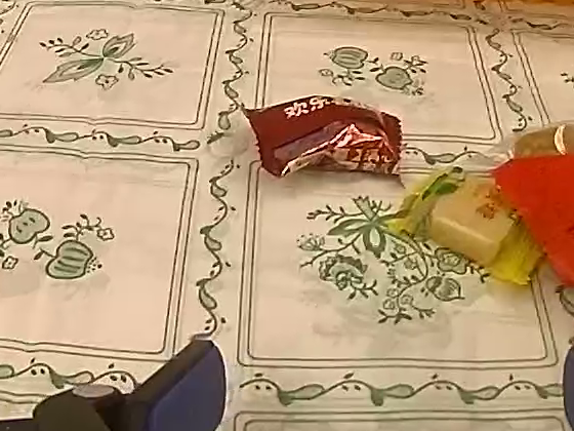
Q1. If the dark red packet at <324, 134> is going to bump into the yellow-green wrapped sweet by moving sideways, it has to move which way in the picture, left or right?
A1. Right.

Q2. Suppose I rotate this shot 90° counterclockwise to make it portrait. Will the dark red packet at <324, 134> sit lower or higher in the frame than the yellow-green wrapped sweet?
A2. Lower.

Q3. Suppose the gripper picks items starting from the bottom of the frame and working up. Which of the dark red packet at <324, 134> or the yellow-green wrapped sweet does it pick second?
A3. The dark red packet.

